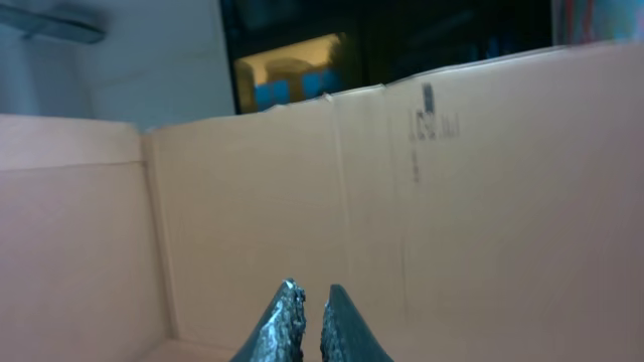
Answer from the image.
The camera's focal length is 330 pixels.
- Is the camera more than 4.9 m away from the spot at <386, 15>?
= No.
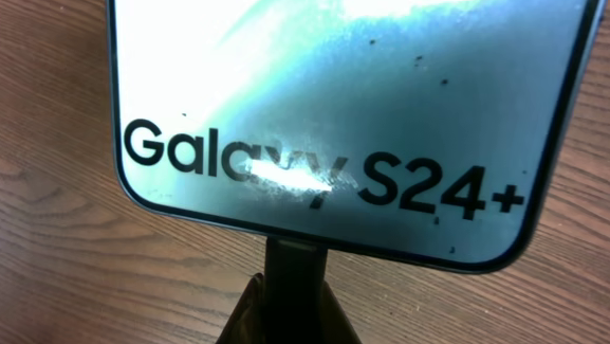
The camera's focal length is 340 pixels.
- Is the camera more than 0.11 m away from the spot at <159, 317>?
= Yes.
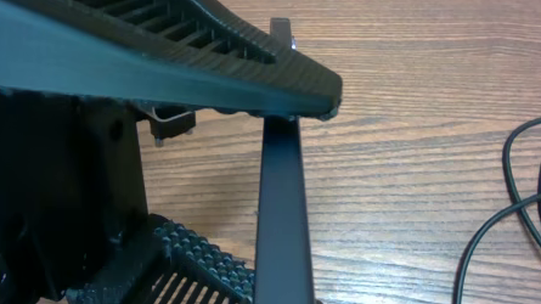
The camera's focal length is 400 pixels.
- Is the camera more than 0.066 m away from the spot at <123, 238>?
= Yes.
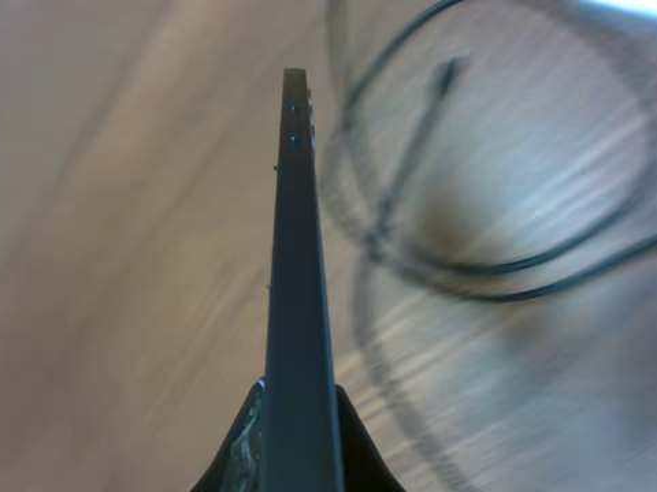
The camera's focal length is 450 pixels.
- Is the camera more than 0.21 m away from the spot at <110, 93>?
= Yes.
